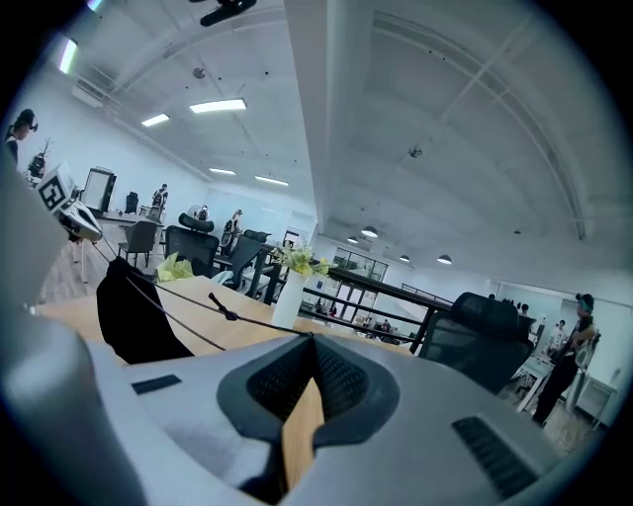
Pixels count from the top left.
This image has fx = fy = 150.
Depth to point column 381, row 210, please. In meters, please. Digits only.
4.911
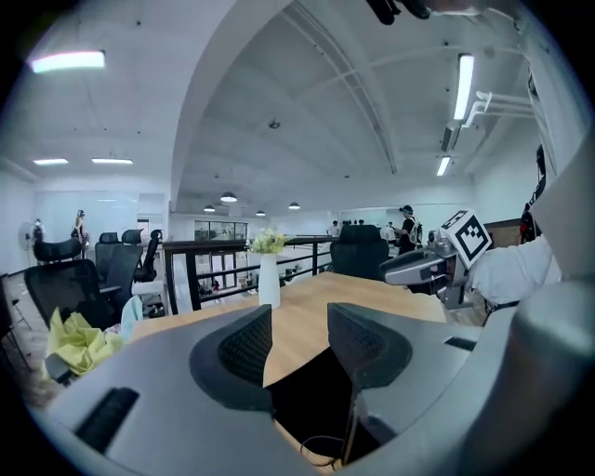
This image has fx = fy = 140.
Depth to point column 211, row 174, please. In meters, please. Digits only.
4.409
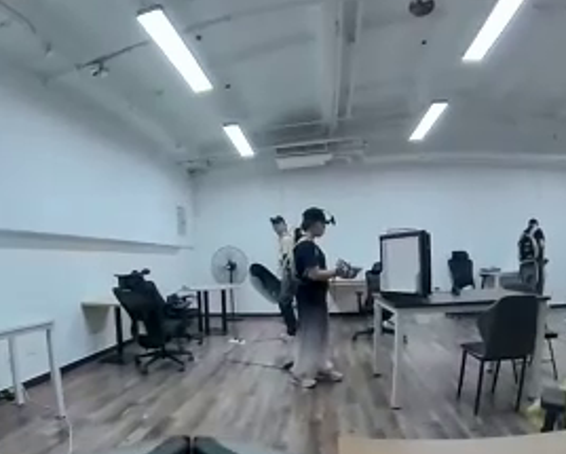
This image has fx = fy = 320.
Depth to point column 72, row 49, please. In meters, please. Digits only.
2.459
